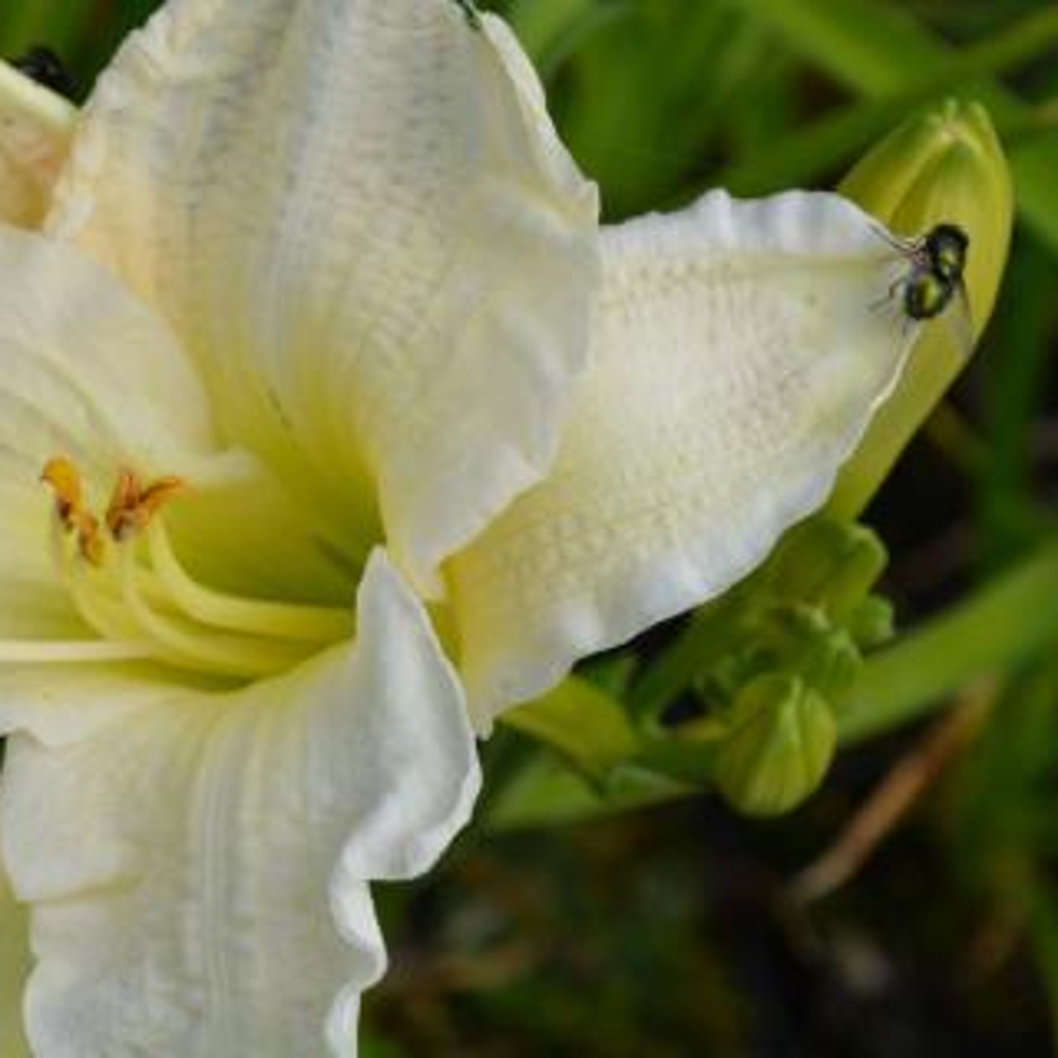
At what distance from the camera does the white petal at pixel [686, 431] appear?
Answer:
Approx. 0.307 m
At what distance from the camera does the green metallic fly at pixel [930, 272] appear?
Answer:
Approx. 0.304 m
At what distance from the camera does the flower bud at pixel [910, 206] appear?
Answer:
Approx. 0.328 m
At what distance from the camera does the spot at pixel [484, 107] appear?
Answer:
Approx. 0.310 m
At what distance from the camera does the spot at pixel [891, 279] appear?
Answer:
Approx. 0.303 m
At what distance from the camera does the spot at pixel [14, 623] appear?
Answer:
Approx. 0.347 m
